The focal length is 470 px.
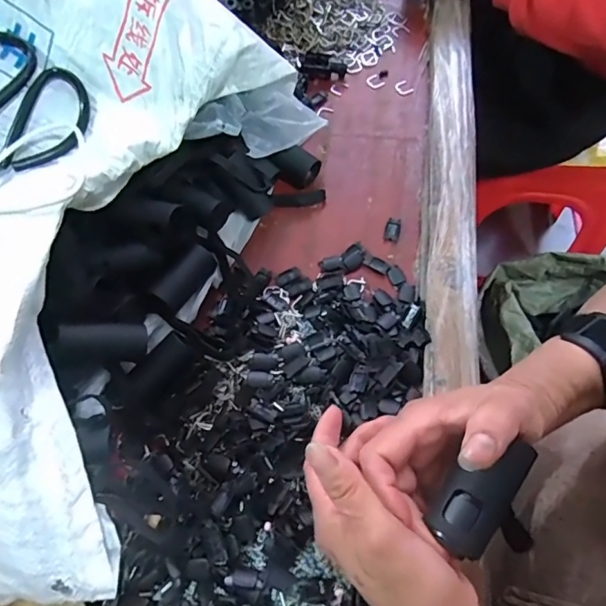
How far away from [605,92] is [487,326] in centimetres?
37.8

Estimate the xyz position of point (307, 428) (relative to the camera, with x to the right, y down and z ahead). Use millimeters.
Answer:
(4, 95, 358)

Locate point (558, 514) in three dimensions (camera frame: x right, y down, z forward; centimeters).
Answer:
(18.4, 15.3, 34.1)

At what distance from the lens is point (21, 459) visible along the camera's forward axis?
26.5 centimetres

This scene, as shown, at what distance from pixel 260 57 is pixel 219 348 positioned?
256mm

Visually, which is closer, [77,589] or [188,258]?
[77,589]

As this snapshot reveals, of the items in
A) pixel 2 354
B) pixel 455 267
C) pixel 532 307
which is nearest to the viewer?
pixel 2 354

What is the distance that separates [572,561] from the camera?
0.315 m

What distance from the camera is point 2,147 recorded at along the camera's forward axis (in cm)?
37.1

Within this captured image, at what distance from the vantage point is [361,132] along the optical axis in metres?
0.522

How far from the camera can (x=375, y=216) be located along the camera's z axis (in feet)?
1.520

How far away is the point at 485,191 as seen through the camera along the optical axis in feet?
2.591

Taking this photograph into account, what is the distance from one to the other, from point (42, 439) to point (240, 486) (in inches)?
5.06

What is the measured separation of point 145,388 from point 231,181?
0.197 meters

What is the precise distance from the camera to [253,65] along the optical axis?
416 millimetres

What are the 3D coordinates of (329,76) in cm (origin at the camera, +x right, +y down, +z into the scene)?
(3.1, -26.5, 55.4)

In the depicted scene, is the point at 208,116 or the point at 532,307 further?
the point at 532,307

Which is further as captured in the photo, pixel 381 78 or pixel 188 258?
pixel 381 78

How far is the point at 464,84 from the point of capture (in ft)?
1.695

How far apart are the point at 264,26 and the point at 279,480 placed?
51.8 centimetres

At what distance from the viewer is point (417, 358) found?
1.274 ft

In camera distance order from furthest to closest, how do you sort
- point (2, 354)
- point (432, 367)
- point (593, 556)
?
point (432, 367), point (593, 556), point (2, 354)

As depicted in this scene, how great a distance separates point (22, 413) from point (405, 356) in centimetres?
27.0
